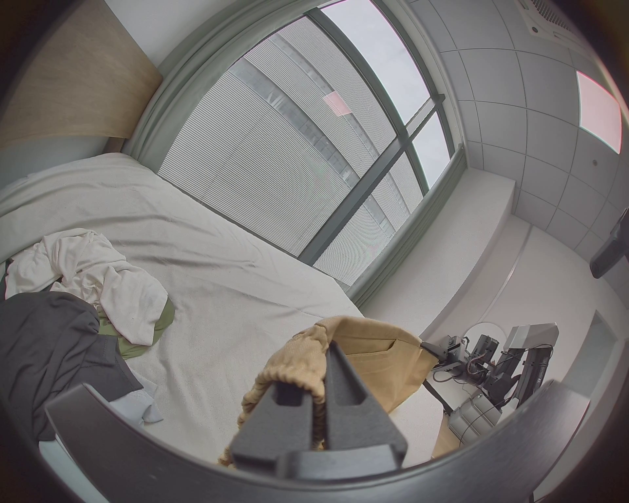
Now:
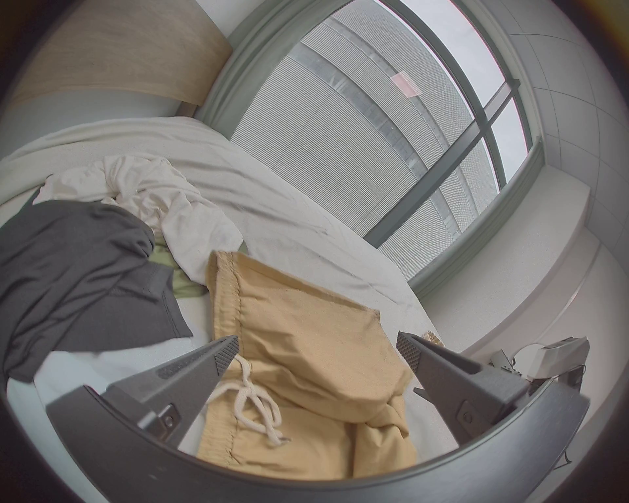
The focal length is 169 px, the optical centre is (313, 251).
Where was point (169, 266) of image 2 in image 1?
[114, 335]
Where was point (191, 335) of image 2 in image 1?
[141, 387]
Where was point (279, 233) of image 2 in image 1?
[203, 279]
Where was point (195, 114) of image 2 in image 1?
[123, 148]
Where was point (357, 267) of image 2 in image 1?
[285, 294]
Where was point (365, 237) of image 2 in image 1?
[301, 253]
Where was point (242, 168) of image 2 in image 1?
[167, 211]
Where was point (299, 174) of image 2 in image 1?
[228, 204]
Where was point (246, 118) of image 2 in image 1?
[173, 150]
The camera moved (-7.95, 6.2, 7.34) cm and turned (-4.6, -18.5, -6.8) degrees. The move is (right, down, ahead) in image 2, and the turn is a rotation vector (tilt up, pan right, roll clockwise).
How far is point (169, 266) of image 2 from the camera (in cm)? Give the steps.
Same point in image 1: (114, 335)
Lens distortion: too large to triangulate
Estimated depth ≈ 16.9 cm
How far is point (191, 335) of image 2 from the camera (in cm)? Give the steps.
Same point in image 1: (141, 387)
Lens distortion: too large to triangulate
Estimated depth ≈ 14.1 cm
